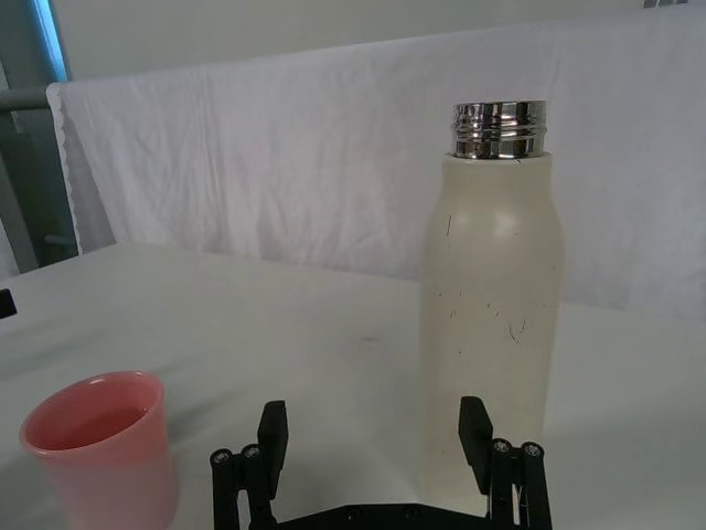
Q1. How far is the thermos located at (492, 320) from me, looking through this camera? (Unit: centimeters) Answer in a sentence.
A1. The camera sees the thermos located at (492, 320) at a depth of 17.1 centimetres.

Q2. Give an estimate of the distance between the thermos located at (492, 320) and the table located at (277, 320). (Unit: centimeters) Answer in a sentence.
A2. Measured point to point, the thermos located at (492, 320) and the table located at (277, 320) are 38.0 centimetres apart.

Q3. What depth would a depth sensor at the camera report for the point at (343, 504)? (Unit: centimeters) Answer in a sentence.
A3. The range from the camera to the point at (343, 504) is 26.5 centimetres.

Q4. If I'm looking through this camera, how far away is the cup lid located at (500, 130)? (Unit: centimeters) Answer in a sentence.
A4. The cup lid located at (500, 130) is at a depth of 15.8 centimetres.

Q5. How far does the point at (25, 181) lie from the point of view of this shot? (Unit: centimeters) Answer in a sentence.
A5. The range from the camera to the point at (25, 181) is 116.1 centimetres.

Q6. Please report the distance between the lens and the point at (156, 273). (Unit: centimeters) Answer in a sentence.
A6. The point at (156, 273) lies at roughly 70.9 centimetres from the camera.

Q7. In terms of distance to the camera, which is greater: the table located at (277, 320) or the point at (303, 425)? Answer in a sentence.
A7. Checking the table located at (277, 320) against the point at (303, 425), the farther from the camera turns out to be the table located at (277, 320).

